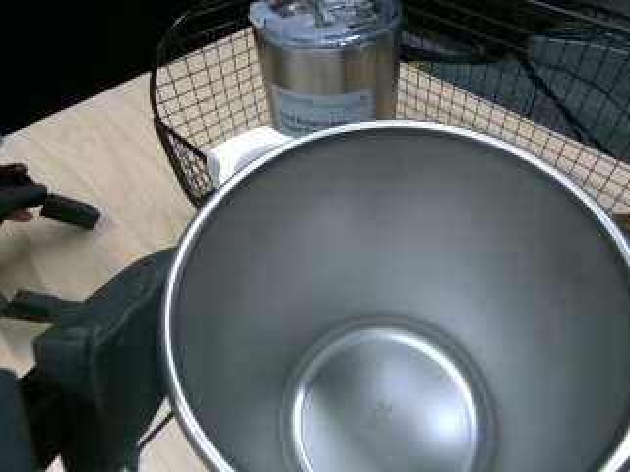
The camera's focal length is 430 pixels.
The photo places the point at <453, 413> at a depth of 9.6 centimeters.
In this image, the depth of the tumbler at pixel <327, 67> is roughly 22.8 centimeters.
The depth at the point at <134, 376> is 6.7 centimeters.
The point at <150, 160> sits 44.8 centimeters from the camera.
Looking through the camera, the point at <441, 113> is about 46.1 centimeters away.
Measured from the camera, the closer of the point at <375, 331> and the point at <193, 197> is the point at <375, 331>.
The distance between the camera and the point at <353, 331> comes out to 11.0 centimeters.
